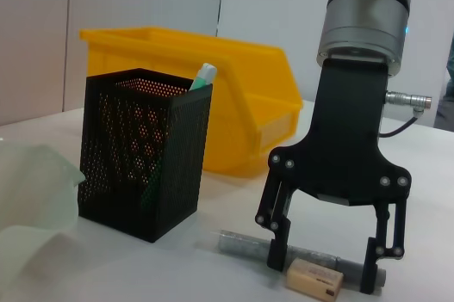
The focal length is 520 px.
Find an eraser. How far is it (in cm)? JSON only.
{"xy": [314, 280], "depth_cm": 33.2}
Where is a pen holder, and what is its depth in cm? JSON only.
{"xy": [146, 150], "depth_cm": 37.0}
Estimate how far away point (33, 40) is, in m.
0.621
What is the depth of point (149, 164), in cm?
37.0
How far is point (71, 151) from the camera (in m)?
0.551
